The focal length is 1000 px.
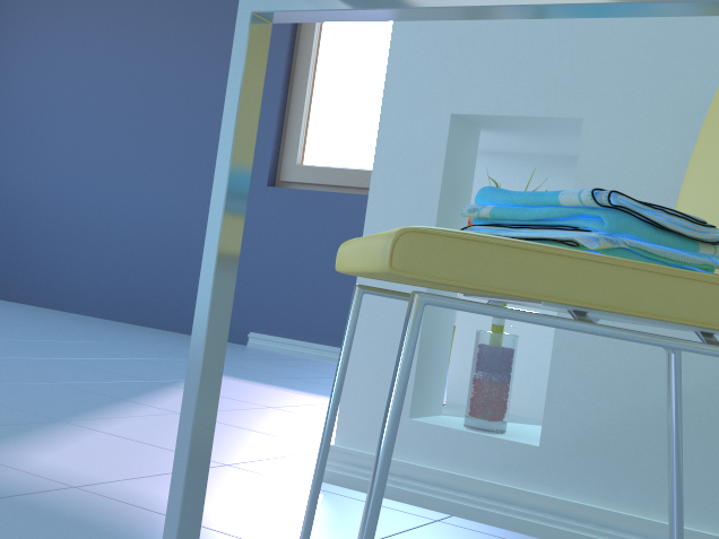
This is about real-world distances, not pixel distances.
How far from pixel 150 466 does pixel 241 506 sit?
0.25m

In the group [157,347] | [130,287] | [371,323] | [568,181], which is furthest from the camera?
[130,287]

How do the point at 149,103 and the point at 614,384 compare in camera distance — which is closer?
the point at 614,384

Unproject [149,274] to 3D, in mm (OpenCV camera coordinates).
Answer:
(-994, 21, 4725)

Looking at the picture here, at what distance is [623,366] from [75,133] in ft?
13.5

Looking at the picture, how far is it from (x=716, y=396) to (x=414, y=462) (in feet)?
1.54

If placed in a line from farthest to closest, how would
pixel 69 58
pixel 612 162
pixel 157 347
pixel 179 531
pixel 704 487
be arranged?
1. pixel 69 58
2. pixel 157 347
3. pixel 612 162
4. pixel 704 487
5. pixel 179 531

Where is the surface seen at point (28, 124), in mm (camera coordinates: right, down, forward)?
(-1734, -759, 5206)

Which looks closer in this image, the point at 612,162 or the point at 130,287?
the point at 612,162

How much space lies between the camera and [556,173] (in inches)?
74.2

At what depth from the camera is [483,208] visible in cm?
98

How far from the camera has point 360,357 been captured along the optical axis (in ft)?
5.41

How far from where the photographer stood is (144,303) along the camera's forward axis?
186 inches

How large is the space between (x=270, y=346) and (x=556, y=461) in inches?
116

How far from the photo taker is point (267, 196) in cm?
444

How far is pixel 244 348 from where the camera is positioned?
13.9ft

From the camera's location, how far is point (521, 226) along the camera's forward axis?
0.96 metres

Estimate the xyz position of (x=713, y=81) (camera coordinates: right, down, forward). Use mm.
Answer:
(495, -263, 1415)

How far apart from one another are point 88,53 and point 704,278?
15.3 ft

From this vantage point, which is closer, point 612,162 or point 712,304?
point 712,304

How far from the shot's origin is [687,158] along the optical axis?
56.1 inches

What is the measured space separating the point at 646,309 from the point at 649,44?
30.1 inches

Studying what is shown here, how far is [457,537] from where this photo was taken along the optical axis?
1.40 m
